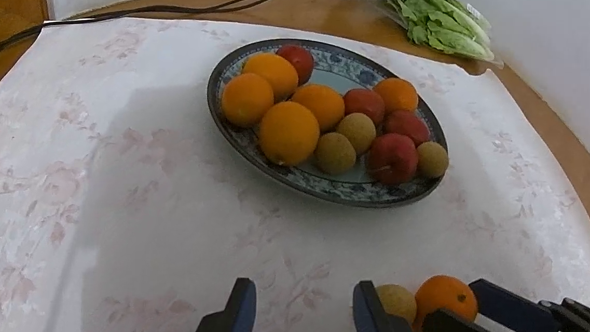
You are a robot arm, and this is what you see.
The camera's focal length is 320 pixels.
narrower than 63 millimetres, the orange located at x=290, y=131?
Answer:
Yes
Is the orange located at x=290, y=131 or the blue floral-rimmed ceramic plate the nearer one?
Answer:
The orange is nearer.
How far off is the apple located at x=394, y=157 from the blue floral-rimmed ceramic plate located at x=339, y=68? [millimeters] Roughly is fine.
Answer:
Somewhere around 127 millimetres.
